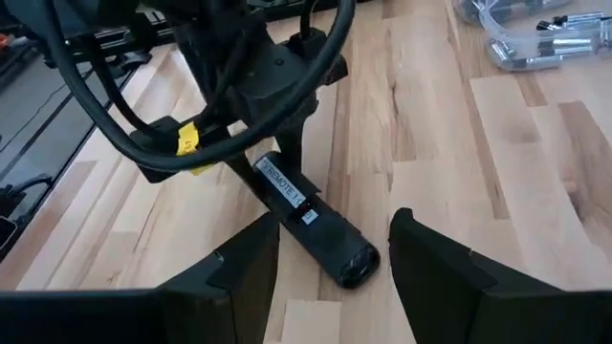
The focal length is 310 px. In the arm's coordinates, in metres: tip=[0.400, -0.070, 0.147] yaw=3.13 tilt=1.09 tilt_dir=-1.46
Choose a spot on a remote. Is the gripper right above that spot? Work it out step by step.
Remote: pixel (320, 225)
Where the gripper would land: (364, 334)
Error right in the image ≈ -0.025 m
Error up in the image ≈ 0.080 m
Image right, in the arm's axes = (cos(yaw), sin(yaw)) = (cos(3.13), sin(3.13)) = (-1.000, 0.012)
Image up, in the arm's axes = (-sin(yaw), cos(yaw)) = (-0.012, -1.000)
Move = error right × image right + error up × image up = -0.025 × (-1.000, 0.012) + 0.080 × (-0.012, -1.000) = (0.024, -0.080) m
Goal = tip + move = (0.400, -0.070) + (0.024, -0.080) = (0.424, -0.150) m
Length of the move = √(0.024² + (-0.080)²) = 0.084 m
Lined up (within 0.02 m)? 0.084 ≥ 0.02, so no
